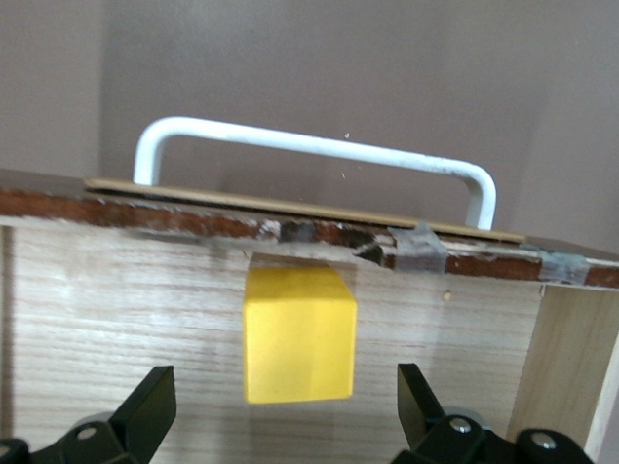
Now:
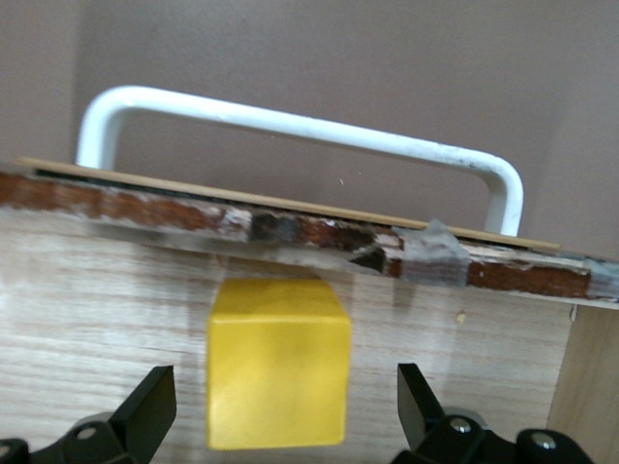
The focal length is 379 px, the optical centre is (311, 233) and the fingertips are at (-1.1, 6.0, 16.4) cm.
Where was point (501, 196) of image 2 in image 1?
[478, 196]
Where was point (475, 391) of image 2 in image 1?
[459, 356]
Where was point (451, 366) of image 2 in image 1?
[439, 336]
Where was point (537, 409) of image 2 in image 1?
[512, 371]
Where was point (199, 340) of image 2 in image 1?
[228, 320]
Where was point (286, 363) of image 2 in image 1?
[305, 337]
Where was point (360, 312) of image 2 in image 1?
[362, 293]
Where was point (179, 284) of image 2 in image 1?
[211, 273]
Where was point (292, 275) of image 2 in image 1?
[306, 264]
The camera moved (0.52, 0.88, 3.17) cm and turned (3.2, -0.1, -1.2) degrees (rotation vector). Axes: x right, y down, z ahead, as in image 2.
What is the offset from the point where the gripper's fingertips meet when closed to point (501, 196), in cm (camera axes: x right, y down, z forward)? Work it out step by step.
Same point in image 1: (478, 196)
Lens distortion: small
Corrected for the turn = (478, 196) rotated by (-3.2, 0.1, 1.2) degrees = (479, 221)
Parallax in y = 221 − 196 = 25 px
Pixels from centre = 221 − 233 = -12 px
Depth = (focal length × move down − pixels from centre × move ahead) / parallax = (379 × 0.88 − (-12) × 3.17) / 25 = (333.52 − (-38.04)) / 25 = 371.56 / 25 = 14.9 cm
Right of the camera = (x − centre x) × depth / focal length = (501 − 311) × 14.9 / 379 = 7.5 cm
Down from the camera = (y − centre y) × depth / focal length = (196 − 233) × 14.9 / 379 = -1.5 cm
Offset = (right, down, depth) − fingertips = (7.5, -1.5, 14.9) − (-1.1, 6.0, 16.4) = (8.6, -7.5, -1.5) cm
If I closed now, would that point be between the fingertips? no
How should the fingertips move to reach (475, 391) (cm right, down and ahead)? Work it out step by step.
Same point in image 1: (459, 356)
Lens distortion: small
Corrected for the turn = (459, 356) rotated by (-3.2, 0.1, 1.2) degrees = (460, 383)
Parallax in x = 460 − 475 = -15 px
Pixels from centre = 460 − 311 = 149 px
Depth = (focal length × move right − pixels from centre × move ahead) / parallax = (379 × 0.52 − 149 × 3.17) / (-15) = (197.08 − 472.33) / (-15) = -275.25 / (-15) = 18.4 cm
Right of the camera = (x − centre x) × depth / focal length = (475 − 311) × 18.4 / 379 = 8.0 cm
Down from the camera = (y − centre y) × depth / focal length = (391 − 233) × 18.4 / 379 = 7.7 cm
Offset = (right, down, depth) − fingertips = (8.0, 7.7, 18.4) − (-1.1, 6.0, 16.4) = (9.1, 1.7, 2.0) cm
If I closed now, would that point be between the fingertips? no
